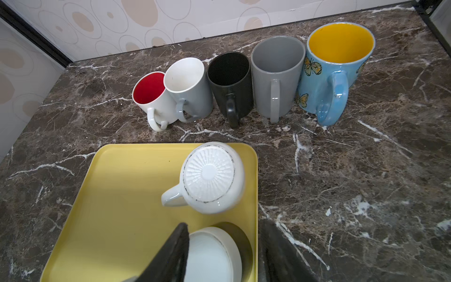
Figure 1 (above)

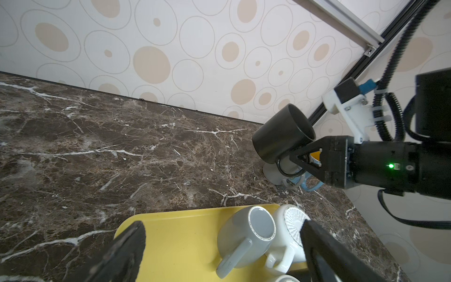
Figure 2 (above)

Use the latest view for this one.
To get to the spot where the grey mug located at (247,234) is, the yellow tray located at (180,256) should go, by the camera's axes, 11.0 centimetres right, 5.0 centimetres up and 2.4 centimetres back.
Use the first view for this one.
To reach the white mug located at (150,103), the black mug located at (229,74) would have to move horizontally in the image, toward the left.
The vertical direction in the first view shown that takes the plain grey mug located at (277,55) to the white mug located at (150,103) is down.
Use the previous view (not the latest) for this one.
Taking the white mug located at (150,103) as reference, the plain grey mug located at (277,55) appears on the right side in the photo.
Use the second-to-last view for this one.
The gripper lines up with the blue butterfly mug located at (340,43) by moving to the right.
